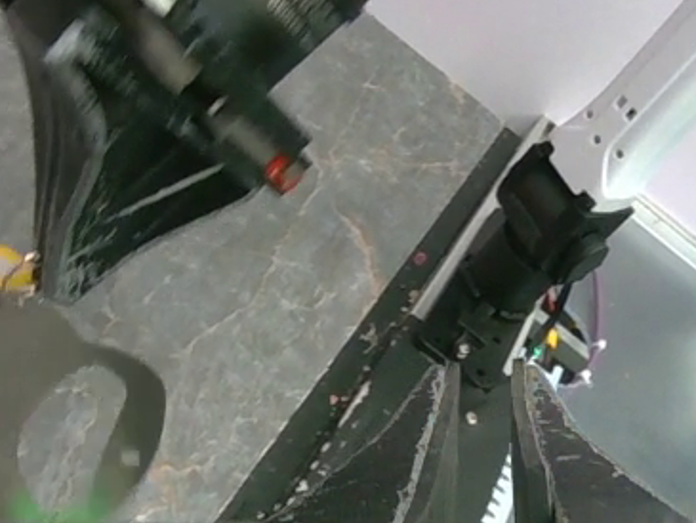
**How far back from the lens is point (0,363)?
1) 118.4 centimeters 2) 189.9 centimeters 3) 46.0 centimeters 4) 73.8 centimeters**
3)

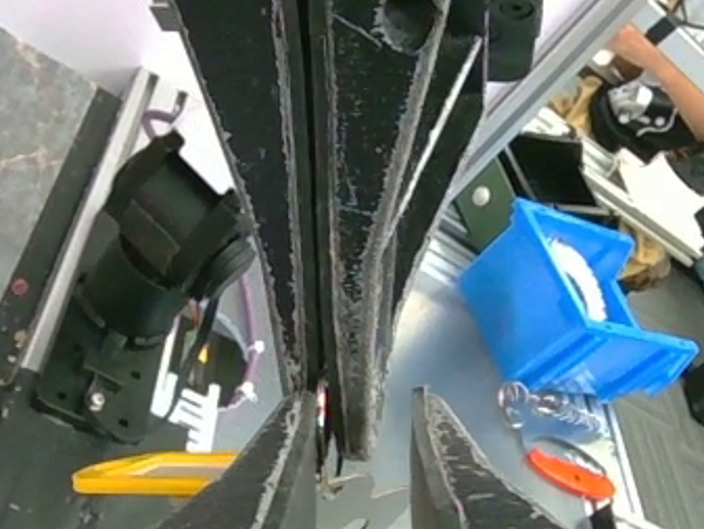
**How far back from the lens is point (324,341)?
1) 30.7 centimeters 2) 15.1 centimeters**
2)

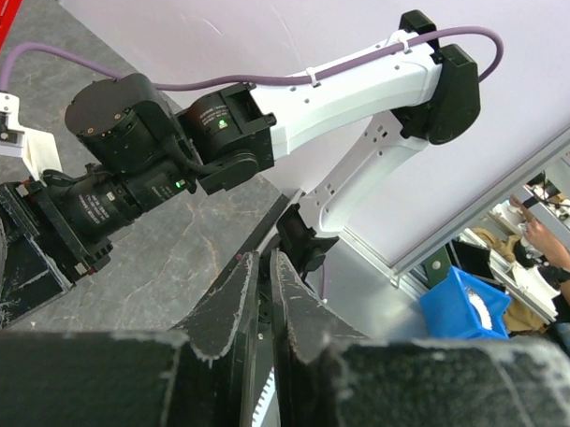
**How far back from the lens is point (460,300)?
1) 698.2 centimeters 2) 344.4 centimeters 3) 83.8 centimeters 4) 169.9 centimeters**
3)

